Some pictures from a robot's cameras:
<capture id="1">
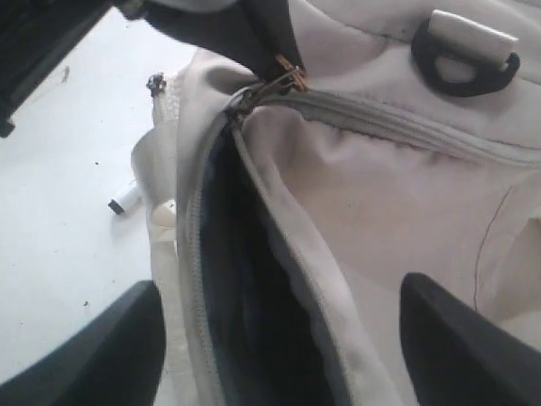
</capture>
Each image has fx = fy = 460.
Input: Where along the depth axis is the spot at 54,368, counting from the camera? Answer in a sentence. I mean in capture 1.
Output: Looking through the camera, the spot at 54,368 is about 8.1 centimeters away.
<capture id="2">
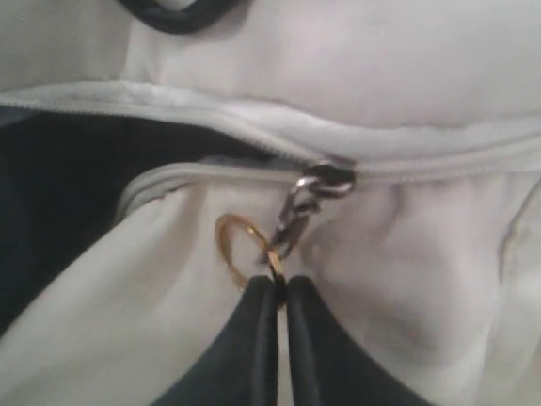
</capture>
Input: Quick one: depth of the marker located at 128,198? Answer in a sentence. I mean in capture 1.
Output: The marker located at 128,198 sits 36.5 centimeters from the camera.
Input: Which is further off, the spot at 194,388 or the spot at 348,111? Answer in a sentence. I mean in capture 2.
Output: Of the spot at 194,388 and the spot at 348,111, the more distant from the viewpoint is the spot at 348,111.
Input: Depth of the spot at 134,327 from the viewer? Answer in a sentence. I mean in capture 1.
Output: From the lens, the spot at 134,327 is about 10.3 centimeters away.
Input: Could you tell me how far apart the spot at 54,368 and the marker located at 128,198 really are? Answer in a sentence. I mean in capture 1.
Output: distance from the spot at 54,368 to the marker located at 128,198 is roughly 29.5 centimeters
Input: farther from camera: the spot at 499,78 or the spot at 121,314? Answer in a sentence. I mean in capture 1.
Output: From the camera's viewpoint, the farther of the spot at 499,78 and the spot at 121,314 is the spot at 499,78.
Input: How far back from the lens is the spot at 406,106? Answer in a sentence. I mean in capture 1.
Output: The spot at 406,106 appears at a camera distance of 21.7 centimeters.
